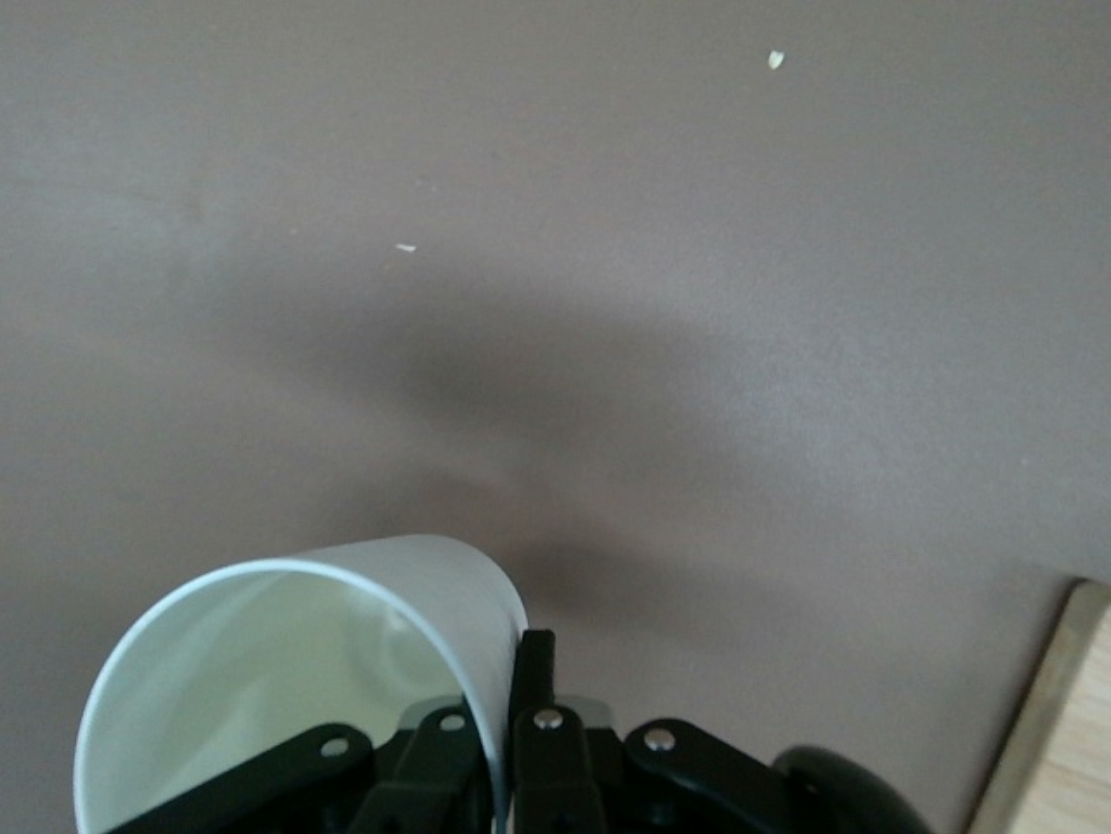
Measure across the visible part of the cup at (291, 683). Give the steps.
Real size ≈ 7.3 cm
Opposite edges: (95, 685), (510, 682)
Apparent size = √((510 − 95)² + (685 − 682)²) = 415 px
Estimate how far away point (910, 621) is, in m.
0.205
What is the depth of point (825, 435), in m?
0.204
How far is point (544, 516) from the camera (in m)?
0.216
